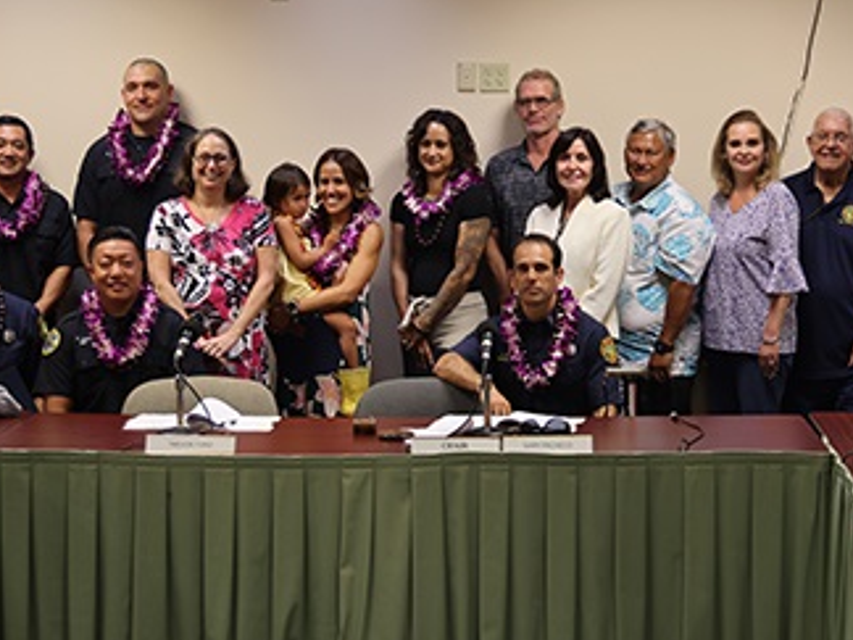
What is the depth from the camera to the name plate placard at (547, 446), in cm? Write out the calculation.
Opposite edges: (501, 444), (593, 444)
Actual size across the view ≈ 24.1 cm
Apparent size = 593 − 501 = 92 px
Focal length ≈ 1760 px
Depth = focal length × actual size ÷ apparent size = 1760 × 24.1 ÷ 92 = 461.0 cm
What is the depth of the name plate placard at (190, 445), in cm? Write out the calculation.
Opposite edges: (144, 443), (235, 445)
Actual size across the view ≈ 23.7 cm
Apparent size = √((235 − 144)² + (445 − 443)²) = 91 px
Depth = focal length × actual size ÷ apparent size = 1760 × 23.7 ÷ 91 = 458.4 cm
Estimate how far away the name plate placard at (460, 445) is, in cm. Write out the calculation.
Opposite edges: (407, 446), (502, 446)
Actual size across the view ≈ 24.8 cm
Apparent size = 502 − 407 = 95 px
Depth = focal length × actual size ÷ apparent size = 1760 × 24.8 ÷ 95 = 459.5 cm
